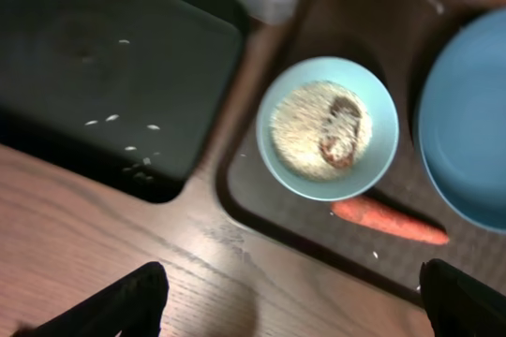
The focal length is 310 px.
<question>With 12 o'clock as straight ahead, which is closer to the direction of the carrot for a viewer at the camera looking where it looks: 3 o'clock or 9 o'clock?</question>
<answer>3 o'clock.</answer>
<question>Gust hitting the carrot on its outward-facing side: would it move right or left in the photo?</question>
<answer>Left.</answer>
